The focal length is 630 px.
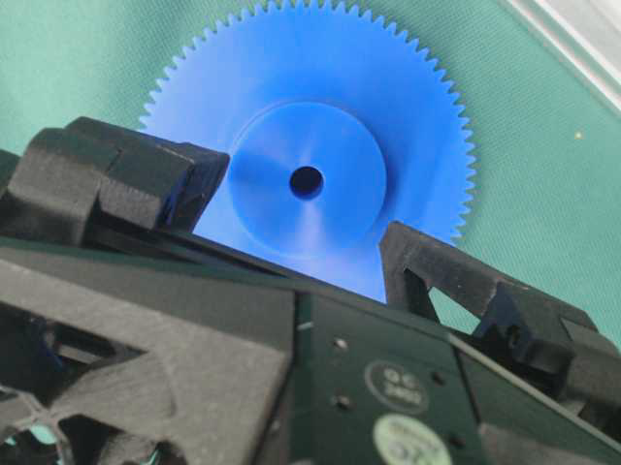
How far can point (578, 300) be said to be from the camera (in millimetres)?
216

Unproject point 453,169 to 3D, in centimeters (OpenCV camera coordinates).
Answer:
(4.7, -2.3, 20.0)

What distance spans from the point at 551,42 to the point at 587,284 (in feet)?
0.265

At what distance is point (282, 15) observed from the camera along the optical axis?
0.188 metres

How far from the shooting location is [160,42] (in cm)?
21.0

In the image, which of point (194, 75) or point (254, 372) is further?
point (194, 75)

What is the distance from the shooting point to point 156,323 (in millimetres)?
90

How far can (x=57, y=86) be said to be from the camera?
0.221 m

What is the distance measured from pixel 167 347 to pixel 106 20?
0.516ft

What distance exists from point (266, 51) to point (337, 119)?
0.098 ft

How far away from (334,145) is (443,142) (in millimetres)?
35

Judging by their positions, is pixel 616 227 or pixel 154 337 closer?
pixel 154 337

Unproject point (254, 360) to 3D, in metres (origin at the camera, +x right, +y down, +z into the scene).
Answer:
(-0.007, 0.017, 0.090)

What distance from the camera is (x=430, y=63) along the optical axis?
0.625 ft

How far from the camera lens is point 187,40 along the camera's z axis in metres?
0.207

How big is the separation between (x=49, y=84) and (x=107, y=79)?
2.2 cm

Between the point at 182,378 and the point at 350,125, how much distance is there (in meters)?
0.118

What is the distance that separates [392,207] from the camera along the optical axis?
0.205m

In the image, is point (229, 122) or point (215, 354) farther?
point (229, 122)

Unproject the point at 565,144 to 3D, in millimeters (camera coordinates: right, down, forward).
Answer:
(82, -31, 199)

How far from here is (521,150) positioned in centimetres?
20.2
